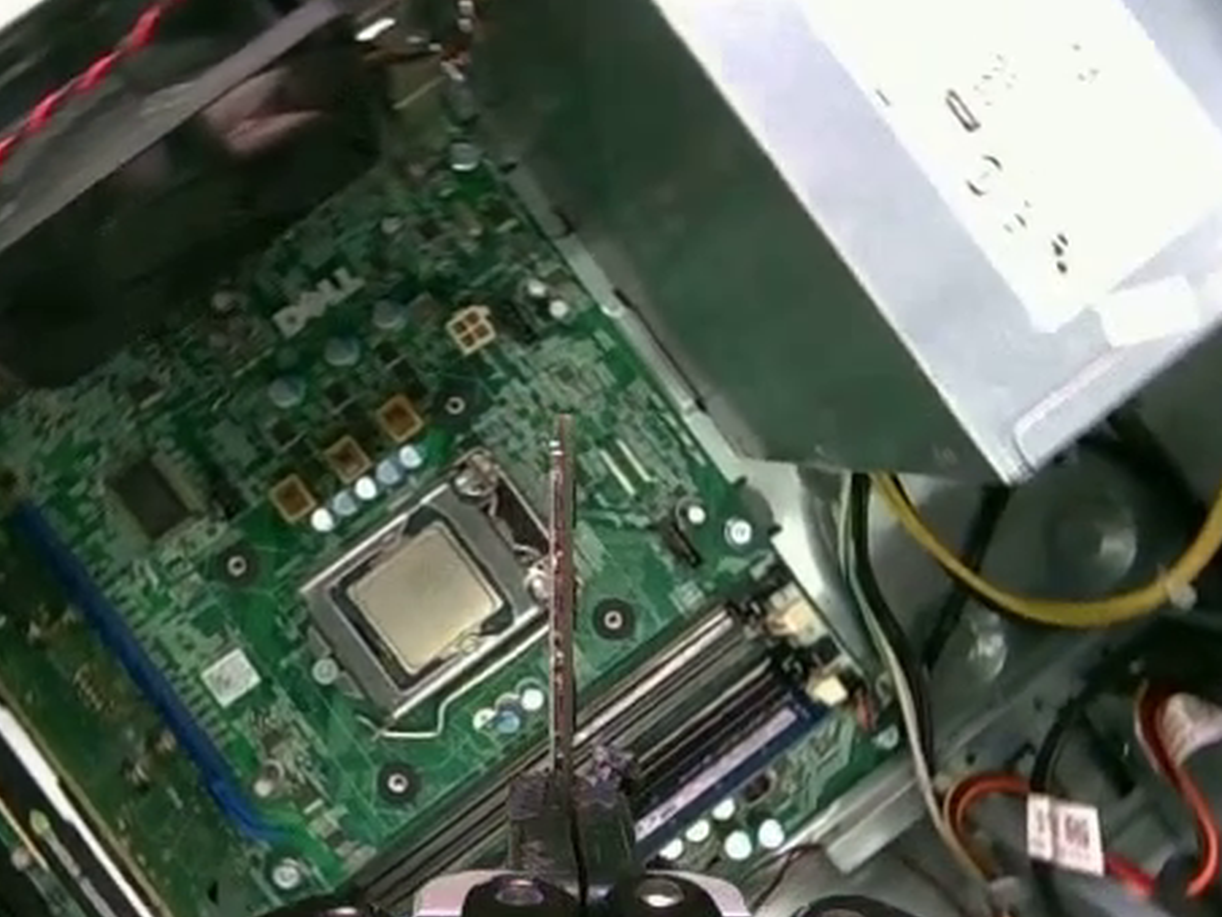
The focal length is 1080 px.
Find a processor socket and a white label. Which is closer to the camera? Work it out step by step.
Processor socket: at (425, 604), depth ≈ 29.5 cm
White label: at (966, 6), depth ≈ 16.7 cm
Comparison: 16.7 < 29.5
Answer: white label
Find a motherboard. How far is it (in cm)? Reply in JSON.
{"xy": [190, 618], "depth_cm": 29.7}
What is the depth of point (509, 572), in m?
0.297
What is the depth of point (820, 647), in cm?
28.8
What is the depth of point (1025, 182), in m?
0.167
